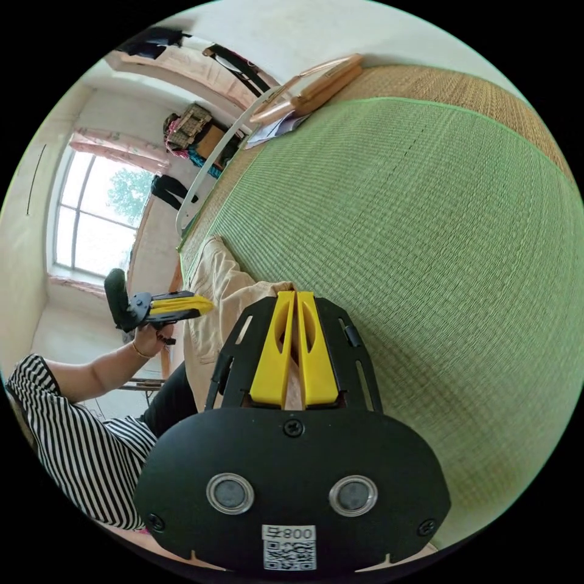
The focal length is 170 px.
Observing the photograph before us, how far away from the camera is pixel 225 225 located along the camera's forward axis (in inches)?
20.41

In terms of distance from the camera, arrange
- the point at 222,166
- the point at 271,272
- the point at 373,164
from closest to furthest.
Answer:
the point at 373,164 < the point at 271,272 < the point at 222,166

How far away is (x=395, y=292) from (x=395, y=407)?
127 mm

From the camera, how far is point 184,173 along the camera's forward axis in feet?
7.394

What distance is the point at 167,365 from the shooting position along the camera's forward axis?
3265mm

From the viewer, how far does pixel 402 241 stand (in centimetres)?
17.4

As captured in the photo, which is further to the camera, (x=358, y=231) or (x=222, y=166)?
(x=222, y=166)

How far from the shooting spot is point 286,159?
376 millimetres

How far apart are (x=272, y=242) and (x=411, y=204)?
254 millimetres

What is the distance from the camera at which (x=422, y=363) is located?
0.457ft

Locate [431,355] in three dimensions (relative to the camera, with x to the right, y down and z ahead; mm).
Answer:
(136, 59, 135)

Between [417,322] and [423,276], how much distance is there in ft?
0.164

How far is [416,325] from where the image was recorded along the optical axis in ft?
0.498

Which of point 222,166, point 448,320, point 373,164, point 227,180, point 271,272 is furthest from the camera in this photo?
point 222,166

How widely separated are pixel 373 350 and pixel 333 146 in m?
0.384

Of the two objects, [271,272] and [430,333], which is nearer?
[430,333]

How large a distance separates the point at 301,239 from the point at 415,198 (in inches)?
7.39

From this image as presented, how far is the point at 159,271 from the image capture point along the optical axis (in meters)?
3.139

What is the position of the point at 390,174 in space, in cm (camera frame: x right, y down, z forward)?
(13.8, -17.7, 19.0)

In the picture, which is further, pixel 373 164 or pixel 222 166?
pixel 222 166

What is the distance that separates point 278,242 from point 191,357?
35.5 centimetres

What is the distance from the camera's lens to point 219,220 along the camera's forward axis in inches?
22.52

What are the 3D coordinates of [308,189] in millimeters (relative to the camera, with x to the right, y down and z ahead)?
(25, -208, 296)
